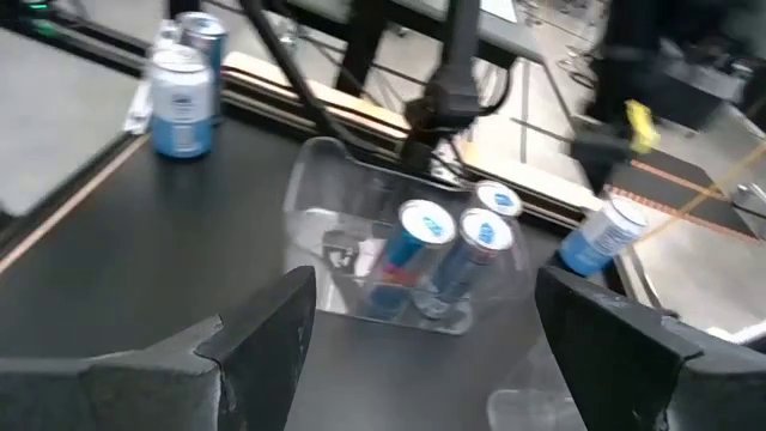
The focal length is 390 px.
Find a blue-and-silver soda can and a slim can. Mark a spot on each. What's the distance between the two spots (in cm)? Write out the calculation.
Blue-and-silver soda can: at (182, 79), depth ~ 41.7 cm
Slim can: at (424, 231), depth ~ 34.9 cm
Difference in the image plane ~ 30.1 cm
Depth difference = 41.7 - 34.9 = 6.8 cm
Distance = sqrt(difference in the image plane**2 + depth difference**2) = sqrt(30.1**2 + 6.8**2) = 30.9 cm
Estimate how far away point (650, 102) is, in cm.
34.6
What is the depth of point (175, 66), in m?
0.416
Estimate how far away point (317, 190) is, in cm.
48.5
